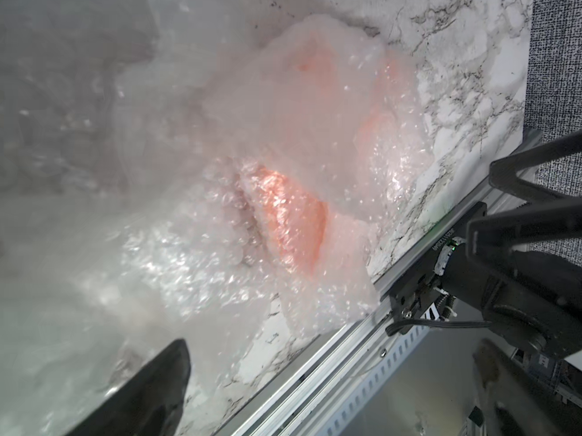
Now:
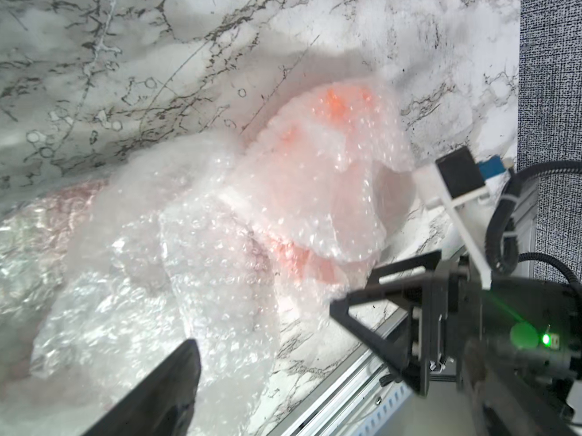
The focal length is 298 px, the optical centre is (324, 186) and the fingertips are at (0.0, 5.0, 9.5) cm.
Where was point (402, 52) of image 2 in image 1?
out of view
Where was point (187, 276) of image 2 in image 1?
[153, 175]
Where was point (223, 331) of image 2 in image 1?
[202, 256]
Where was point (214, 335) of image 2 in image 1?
[190, 258]
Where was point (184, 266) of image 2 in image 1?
[150, 162]
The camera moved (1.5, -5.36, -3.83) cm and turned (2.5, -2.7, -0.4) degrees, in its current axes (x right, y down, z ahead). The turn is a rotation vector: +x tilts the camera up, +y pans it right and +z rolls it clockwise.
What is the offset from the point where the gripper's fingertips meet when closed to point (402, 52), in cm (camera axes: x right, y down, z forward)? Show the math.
Match in image 1: out of view, so can't triangulate
Depth ≈ 27.5 cm
Right of the camera ≈ 7.2 cm
Down from the camera ≈ -11.6 cm
From the fingertips = (right, down, depth) - fingertips = (7.2, -11.6, 27.5) - (0.0, 5.0, 9.5) = (7.2, -16.6, 18.0) cm
If I closed now, would that point be between the fingertips? no
